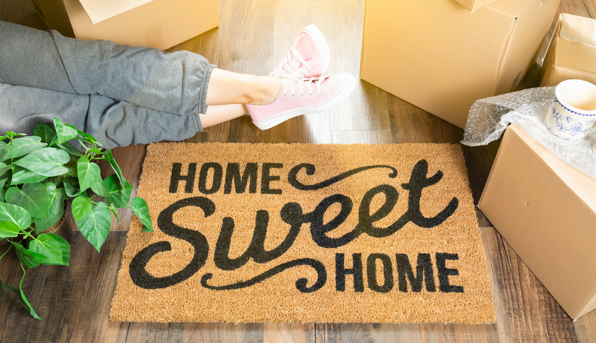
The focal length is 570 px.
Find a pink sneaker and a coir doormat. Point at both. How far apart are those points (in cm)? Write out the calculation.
Pink sneaker: pixel (303, 99), depth ≈ 127.2 cm
Coir doormat: pixel (304, 236), depth ≈ 117.8 cm
Offset in the image plane ≈ 29.6 cm
Depth offset = 127.2 - 117.8 = 9.4 cm
Total distance = √(offset in the image plane² + depth offset²) = √(29.6² + 9.4²) = 31.1 cm
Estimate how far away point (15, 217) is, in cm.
96.8
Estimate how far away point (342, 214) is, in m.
1.209
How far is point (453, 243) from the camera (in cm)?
116.3
